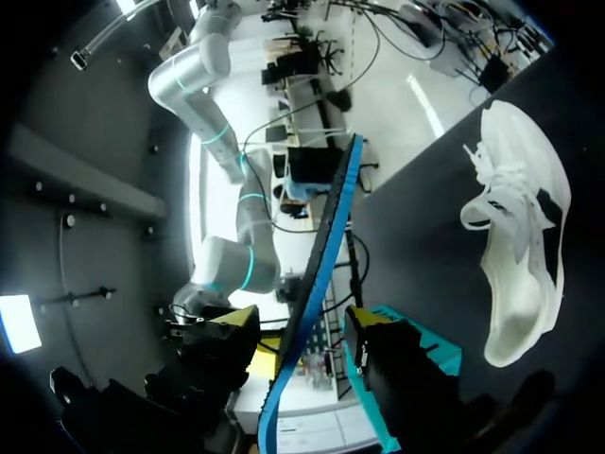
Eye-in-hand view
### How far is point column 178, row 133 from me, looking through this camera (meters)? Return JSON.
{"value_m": 2.88}

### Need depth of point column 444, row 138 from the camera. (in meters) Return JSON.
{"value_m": 0.26}

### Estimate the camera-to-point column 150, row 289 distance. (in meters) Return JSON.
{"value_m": 2.32}

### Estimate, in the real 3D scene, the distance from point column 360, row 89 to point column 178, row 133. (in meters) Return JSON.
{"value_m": 3.20}

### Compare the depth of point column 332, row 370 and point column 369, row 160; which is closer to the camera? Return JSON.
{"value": "point column 369, row 160"}

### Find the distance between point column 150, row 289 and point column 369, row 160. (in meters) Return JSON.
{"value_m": 3.58}

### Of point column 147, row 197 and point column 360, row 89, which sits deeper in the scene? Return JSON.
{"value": "point column 147, row 197"}

